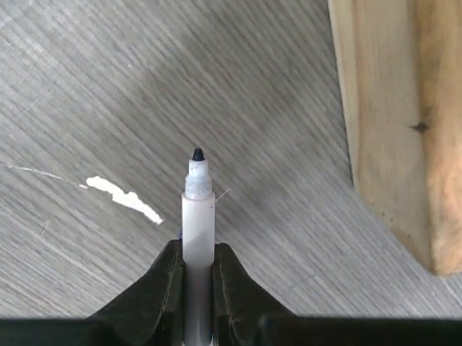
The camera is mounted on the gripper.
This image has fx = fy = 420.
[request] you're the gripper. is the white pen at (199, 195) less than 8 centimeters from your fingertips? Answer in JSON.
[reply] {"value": true}
